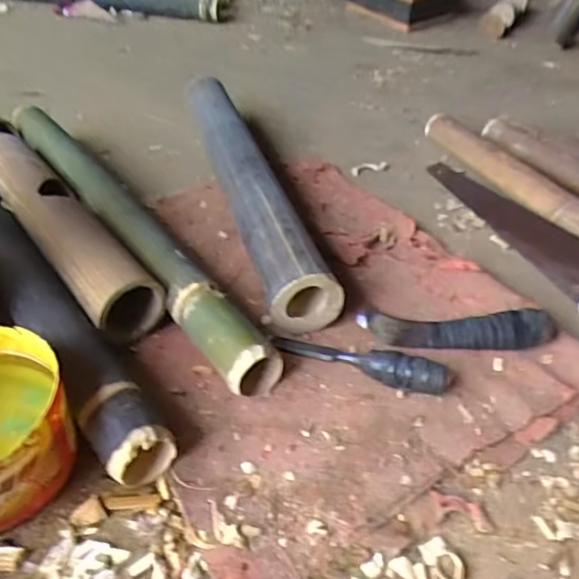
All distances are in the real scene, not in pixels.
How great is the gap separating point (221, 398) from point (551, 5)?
1717 millimetres

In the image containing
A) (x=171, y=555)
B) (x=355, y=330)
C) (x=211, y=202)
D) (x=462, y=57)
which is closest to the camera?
(x=171, y=555)

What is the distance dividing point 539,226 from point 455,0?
112.4cm

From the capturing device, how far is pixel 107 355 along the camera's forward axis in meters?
0.555

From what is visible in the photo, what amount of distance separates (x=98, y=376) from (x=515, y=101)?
1.055 m

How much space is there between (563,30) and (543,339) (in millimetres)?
967

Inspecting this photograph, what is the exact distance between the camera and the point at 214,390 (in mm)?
597

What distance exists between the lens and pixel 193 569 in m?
0.464

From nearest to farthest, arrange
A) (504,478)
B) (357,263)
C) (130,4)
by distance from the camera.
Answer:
(504,478), (357,263), (130,4)

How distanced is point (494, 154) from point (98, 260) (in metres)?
0.639

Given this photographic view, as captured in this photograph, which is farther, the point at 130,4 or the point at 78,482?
the point at 130,4

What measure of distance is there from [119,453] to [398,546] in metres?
0.246

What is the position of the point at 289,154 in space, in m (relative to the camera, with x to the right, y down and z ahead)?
(0.001, -0.229, 0.981)

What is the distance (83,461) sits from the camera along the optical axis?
20.81 inches

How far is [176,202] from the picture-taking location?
0.852 meters

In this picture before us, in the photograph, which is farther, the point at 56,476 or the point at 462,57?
the point at 462,57

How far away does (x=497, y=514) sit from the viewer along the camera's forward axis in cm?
51.7

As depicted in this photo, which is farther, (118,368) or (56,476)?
(118,368)

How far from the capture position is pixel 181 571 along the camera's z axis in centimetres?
46.3

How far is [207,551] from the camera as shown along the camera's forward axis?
1.542ft

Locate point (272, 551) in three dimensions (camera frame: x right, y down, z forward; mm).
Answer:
(-14, 215, 475)

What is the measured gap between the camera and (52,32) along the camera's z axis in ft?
4.450

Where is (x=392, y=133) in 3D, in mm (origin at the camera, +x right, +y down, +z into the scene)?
(196, -297, 1097)
